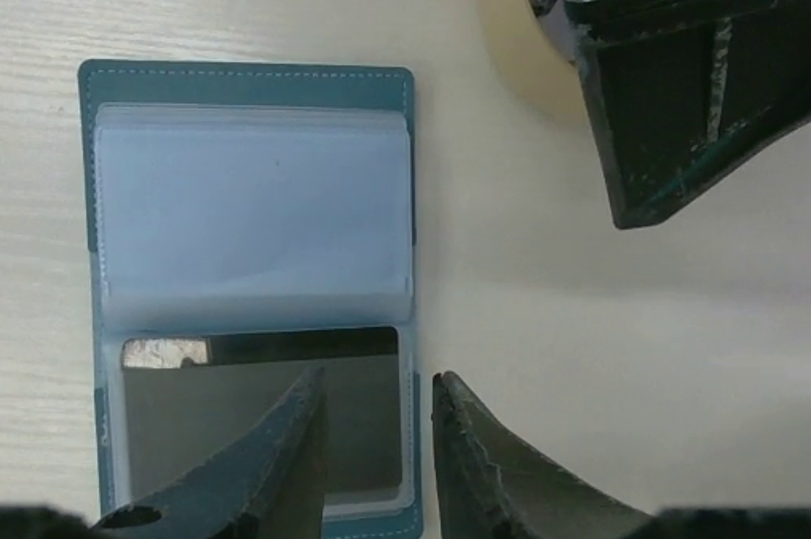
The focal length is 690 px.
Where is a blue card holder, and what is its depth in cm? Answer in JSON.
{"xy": [251, 153], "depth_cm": 21.2}
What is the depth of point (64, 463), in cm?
21.7
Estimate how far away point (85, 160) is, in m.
0.21
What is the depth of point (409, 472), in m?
0.23
